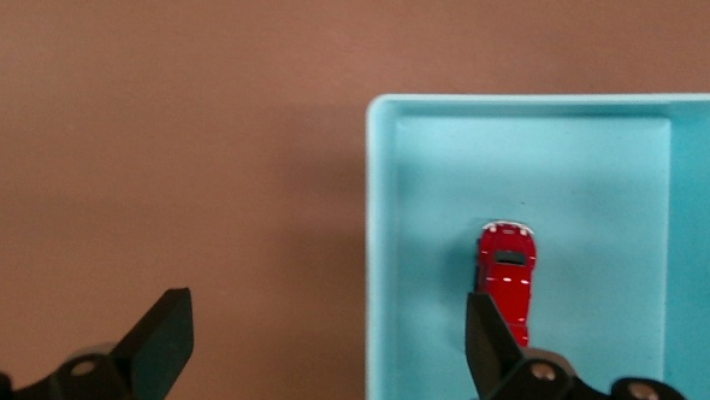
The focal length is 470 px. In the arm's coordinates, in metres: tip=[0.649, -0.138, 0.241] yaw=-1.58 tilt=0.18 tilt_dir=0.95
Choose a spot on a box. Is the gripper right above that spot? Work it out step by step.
Box: at (627, 186)
Where the gripper would land: (378, 221)
Gap right in the picture ≈ 0.192 m
Gap up in the picture ≈ 0.013 m
Picture right, in the arm's axes = (cos(yaw), sin(yaw)) = (cos(-1.58), sin(-1.58)) = (-0.009, -1.000)
Picture up, in the arm's axes = (-sin(yaw), cos(yaw)) = (1.000, -0.009)
Move = gap right · picture right + gap up · picture up = 0.192 · (-0.009, -1.000) + 0.013 · (1.000, -0.009) = (0.011, -0.192) m
Target = tip + move = (0.649, -0.138) + (0.011, -0.192) = (0.660, -0.330) m
Length of the move = √(0.011² + (-0.192)²) = 0.192 m
Lined up (within 0.02 m)? 0.192 ≥ 0.02, so no
